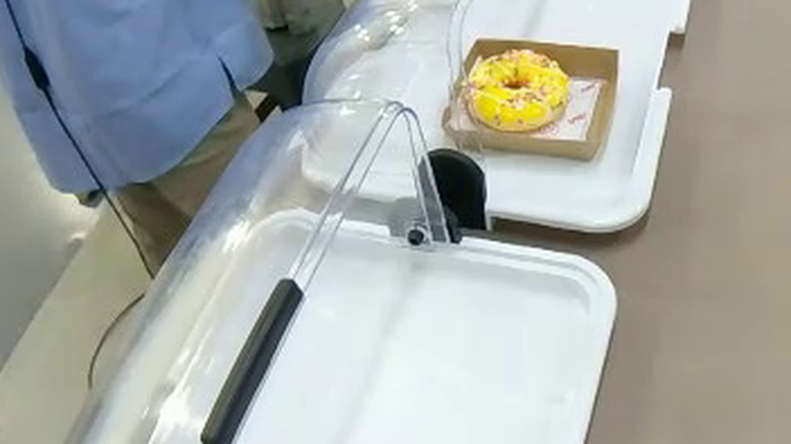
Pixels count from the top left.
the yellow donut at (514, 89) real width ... 9.0 centimeters
